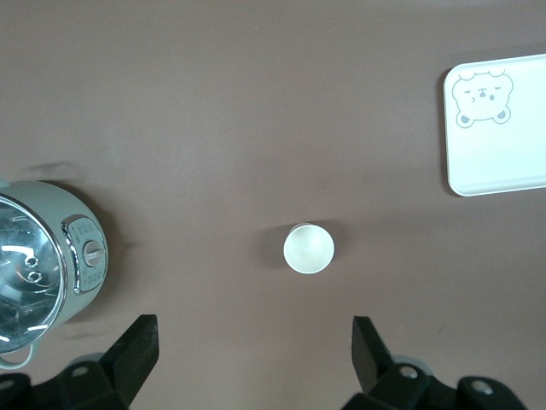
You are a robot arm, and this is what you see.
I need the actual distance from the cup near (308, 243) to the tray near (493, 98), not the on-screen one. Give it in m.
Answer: 0.401 metres
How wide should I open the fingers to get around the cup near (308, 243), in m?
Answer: 0.077 metres
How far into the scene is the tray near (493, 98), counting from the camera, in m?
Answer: 0.557 metres
